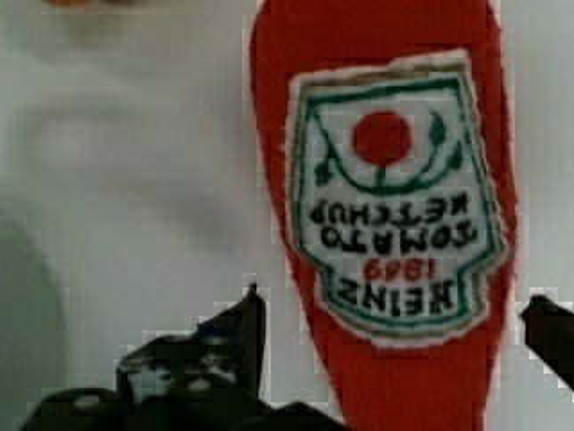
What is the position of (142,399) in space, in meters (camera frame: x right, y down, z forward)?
(-0.027, 0.035, 0.106)

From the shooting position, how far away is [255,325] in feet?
0.433

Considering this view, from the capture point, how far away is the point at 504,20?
0.187 metres

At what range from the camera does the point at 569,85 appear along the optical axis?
0.612 feet

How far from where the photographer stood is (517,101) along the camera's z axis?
0.188 m

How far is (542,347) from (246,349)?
0.292ft

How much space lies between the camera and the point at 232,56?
0.199m

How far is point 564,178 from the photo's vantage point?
0.186 metres

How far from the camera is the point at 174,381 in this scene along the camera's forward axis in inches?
4.18

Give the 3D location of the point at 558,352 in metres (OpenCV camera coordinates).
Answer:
(0.074, 0.037, 0.152)

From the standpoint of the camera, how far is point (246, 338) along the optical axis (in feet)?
0.415

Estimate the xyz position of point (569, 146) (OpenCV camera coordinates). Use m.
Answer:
(0.095, -0.023, 0.187)

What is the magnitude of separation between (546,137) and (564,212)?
0.026m

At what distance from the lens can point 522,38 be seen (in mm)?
187

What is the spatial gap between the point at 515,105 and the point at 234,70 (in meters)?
0.099
